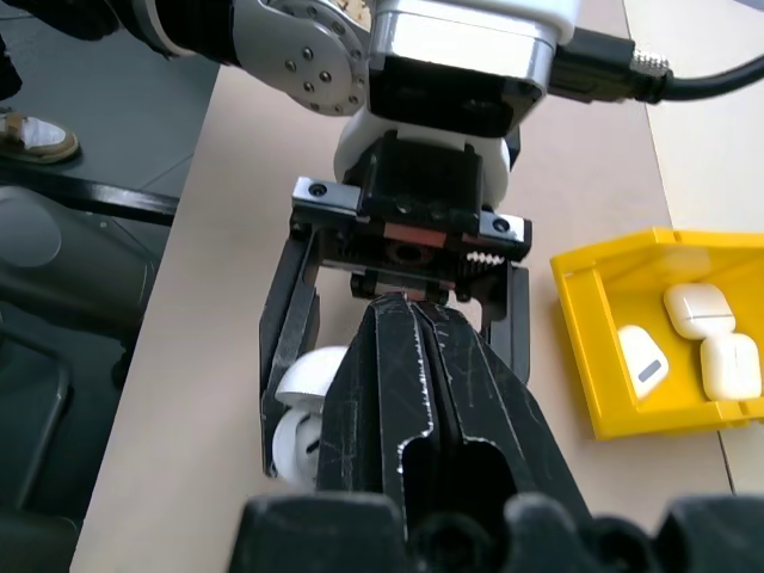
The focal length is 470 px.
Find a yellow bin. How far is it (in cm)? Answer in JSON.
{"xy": [614, 281], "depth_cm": 32.9}
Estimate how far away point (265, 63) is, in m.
0.22
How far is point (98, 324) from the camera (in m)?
0.42
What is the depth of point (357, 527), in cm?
4.5
